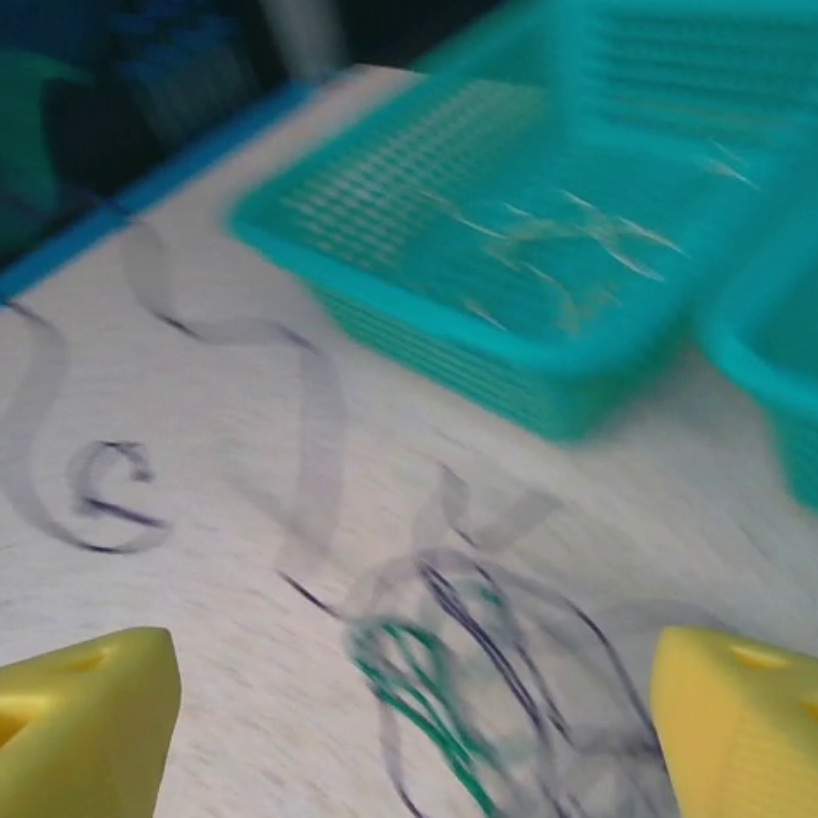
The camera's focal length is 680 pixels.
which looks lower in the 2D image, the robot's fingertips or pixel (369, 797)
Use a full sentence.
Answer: In the 2D image, pixel (369, 797) appears lower than the robot's fingertips.
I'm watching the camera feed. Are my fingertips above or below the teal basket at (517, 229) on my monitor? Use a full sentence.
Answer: In the camera image, the fingertips are below the teal basket at (517, 229).
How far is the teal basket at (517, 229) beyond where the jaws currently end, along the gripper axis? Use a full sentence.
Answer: The remaining forward travel before the fingers are even with the teal basket at (517, 229) is 42.5 cm.
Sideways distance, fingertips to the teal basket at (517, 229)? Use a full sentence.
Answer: The side offset from the fingertips to the teal basket at (517, 229) works out to 7.8 cm right.
